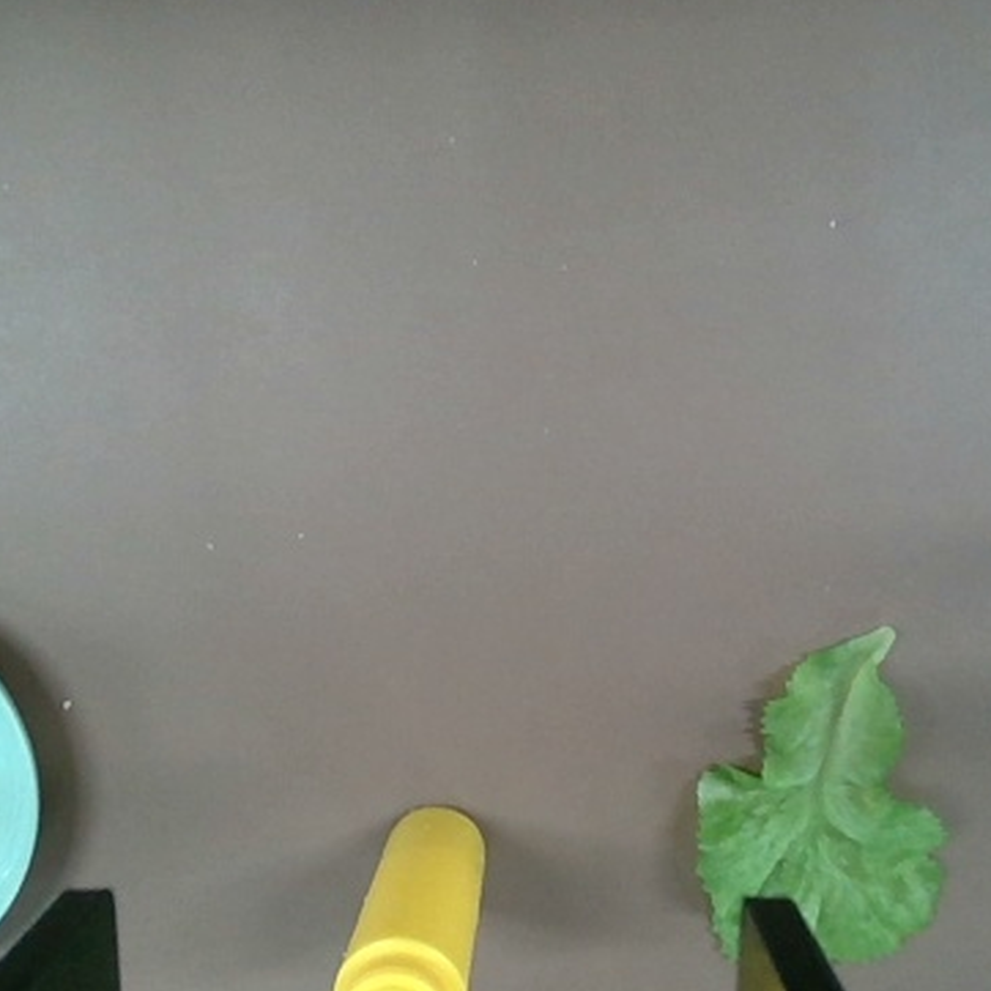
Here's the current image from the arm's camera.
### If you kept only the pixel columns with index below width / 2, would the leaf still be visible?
no

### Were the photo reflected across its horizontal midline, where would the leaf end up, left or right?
right

